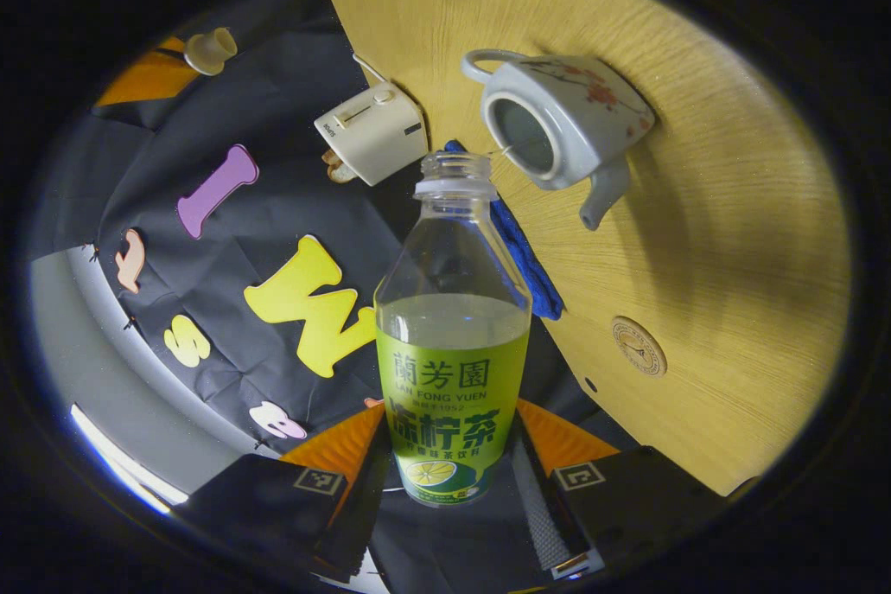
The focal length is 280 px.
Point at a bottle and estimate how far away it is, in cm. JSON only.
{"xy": [451, 298], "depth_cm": 8.8}
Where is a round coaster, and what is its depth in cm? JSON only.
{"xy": [636, 341], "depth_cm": 27.2}
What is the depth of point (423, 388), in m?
0.090
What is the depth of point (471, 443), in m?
0.096
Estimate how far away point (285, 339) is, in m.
0.641
